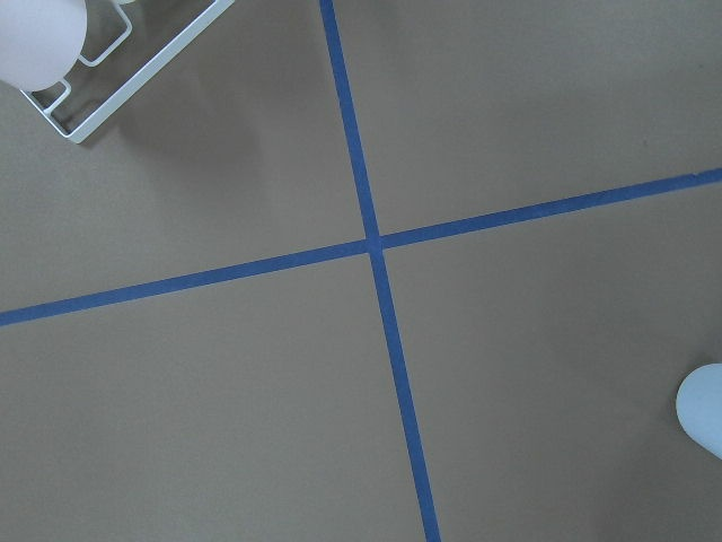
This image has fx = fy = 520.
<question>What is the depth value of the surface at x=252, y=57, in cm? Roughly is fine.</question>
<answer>40 centimeters</answer>
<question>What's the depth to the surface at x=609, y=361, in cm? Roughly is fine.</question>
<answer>37 centimeters</answer>
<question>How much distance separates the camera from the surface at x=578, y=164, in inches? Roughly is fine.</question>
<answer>15 inches</answer>
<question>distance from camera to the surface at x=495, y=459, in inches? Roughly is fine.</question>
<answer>14 inches</answer>
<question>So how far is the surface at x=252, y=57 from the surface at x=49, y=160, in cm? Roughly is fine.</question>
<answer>17 centimeters</answer>
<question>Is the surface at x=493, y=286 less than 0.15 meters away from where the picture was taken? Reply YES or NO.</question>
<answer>NO</answer>
